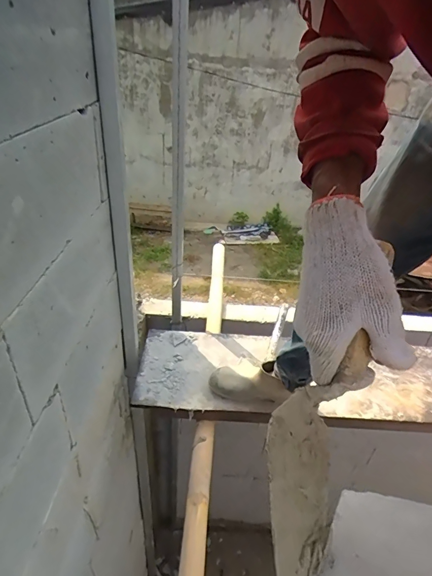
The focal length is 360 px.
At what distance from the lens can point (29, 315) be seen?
51.0 cm

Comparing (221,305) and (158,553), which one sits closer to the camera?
(221,305)

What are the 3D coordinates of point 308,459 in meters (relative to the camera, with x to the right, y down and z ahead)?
(0.082, 0.152, 0.317)

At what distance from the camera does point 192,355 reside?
1119mm

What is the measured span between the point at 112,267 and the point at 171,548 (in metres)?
2.148

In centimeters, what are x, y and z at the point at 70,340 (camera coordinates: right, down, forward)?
(-27.3, 10.0, 67.4)

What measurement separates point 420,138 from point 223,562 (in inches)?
98.44

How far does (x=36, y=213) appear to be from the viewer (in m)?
0.505

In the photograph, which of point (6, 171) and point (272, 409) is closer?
point (6, 171)

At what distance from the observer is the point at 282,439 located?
0.977ft

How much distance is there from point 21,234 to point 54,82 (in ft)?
0.713

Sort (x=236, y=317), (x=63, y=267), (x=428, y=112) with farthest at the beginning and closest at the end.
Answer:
(x=236, y=317), (x=63, y=267), (x=428, y=112)

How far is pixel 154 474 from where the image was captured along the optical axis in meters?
1.983

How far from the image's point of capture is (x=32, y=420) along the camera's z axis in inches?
21.82

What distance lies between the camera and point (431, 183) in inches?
19.04

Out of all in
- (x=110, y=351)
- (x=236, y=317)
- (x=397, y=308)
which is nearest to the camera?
(x=397, y=308)

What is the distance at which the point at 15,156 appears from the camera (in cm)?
44.0

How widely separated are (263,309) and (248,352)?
1.175ft

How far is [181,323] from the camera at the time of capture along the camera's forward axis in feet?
4.500

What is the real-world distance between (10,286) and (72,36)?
0.383 meters

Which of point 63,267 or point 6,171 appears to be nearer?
point 6,171

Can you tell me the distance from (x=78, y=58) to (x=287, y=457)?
64.1 cm

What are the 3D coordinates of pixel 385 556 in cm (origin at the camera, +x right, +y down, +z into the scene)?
(14.0, 22.2, 29.6)
